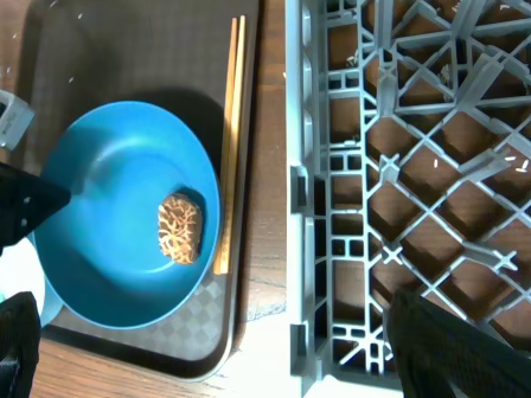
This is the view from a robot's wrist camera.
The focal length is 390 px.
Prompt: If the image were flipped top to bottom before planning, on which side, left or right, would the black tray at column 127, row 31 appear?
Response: left

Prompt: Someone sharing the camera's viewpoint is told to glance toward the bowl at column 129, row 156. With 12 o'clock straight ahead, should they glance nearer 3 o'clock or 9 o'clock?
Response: 9 o'clock

